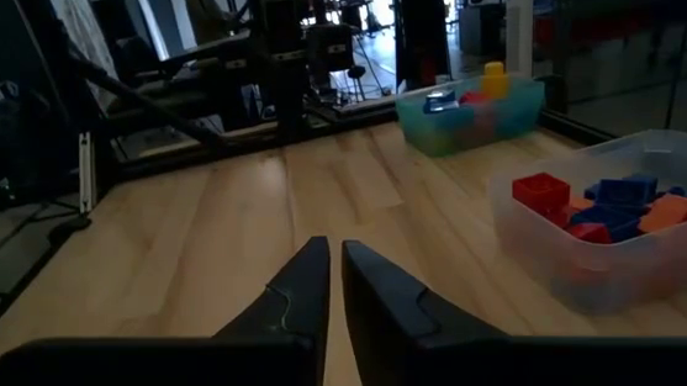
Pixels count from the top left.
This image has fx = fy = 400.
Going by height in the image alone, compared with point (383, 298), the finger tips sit higher.
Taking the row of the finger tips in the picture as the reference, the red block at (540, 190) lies above it.
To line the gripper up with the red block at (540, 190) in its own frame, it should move 0.200 m right and 0.072 m down.
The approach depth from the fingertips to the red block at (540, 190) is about 0.232 m.
